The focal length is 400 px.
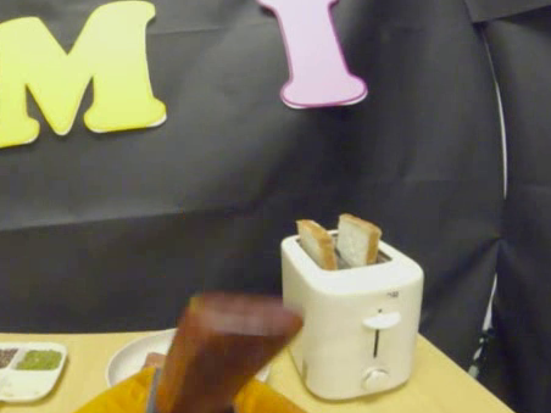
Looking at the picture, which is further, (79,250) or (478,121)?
(478,121)

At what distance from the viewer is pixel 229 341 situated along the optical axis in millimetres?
78

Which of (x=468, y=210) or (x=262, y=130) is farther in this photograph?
(x=468, y=210)

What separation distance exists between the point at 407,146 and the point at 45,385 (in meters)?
0.783

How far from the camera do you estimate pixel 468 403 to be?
36.2 centimetres

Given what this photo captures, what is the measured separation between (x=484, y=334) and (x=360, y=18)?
910 millimetres

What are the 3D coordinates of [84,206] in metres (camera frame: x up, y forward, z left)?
(0.001, 0.632, 0.334)

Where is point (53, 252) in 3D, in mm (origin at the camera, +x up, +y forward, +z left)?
(-95, 619, 397)

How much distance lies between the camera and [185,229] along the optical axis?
680mm

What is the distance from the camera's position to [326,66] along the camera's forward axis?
0.709m

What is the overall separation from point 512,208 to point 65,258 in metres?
0.954

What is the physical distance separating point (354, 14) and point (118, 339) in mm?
826

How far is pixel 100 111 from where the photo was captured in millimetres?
633

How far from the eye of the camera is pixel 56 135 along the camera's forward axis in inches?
24.04

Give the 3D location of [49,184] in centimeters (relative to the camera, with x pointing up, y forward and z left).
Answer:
(4.8, 61.2, 39.9)

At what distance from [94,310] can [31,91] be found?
492 millimetres

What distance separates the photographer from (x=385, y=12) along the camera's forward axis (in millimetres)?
731

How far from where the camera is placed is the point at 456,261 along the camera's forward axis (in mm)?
828

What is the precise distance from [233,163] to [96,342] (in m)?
0.418

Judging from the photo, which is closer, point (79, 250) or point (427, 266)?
point (79, 250)

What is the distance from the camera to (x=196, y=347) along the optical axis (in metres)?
0.081
